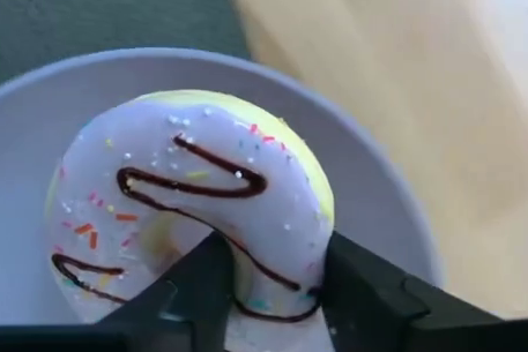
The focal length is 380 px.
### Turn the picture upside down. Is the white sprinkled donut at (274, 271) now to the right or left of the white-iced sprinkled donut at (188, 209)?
left

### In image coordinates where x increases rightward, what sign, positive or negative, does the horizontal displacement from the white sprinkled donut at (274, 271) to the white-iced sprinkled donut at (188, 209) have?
negative

